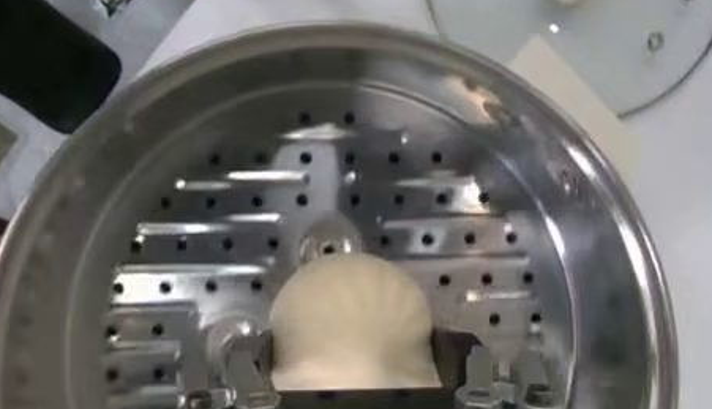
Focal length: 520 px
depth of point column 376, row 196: 298 mm.
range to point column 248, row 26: 431 mm.
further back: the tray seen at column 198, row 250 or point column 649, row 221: Point column 649, row 221.
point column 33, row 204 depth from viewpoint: 208 mm.
